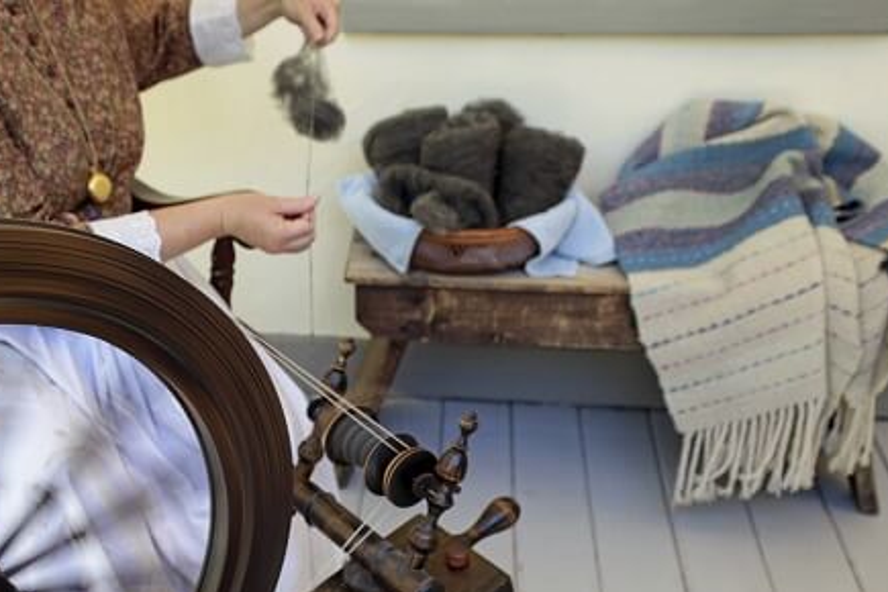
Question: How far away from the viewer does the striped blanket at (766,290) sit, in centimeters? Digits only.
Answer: 270.0

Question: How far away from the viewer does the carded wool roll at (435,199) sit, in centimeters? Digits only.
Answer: 277.5

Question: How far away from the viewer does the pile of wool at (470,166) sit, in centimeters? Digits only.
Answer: 281.5

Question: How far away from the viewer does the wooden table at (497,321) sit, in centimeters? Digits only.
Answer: 282.8

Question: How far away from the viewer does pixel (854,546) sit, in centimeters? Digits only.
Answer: 283.0

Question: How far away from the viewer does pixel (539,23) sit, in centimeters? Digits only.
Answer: 285.4

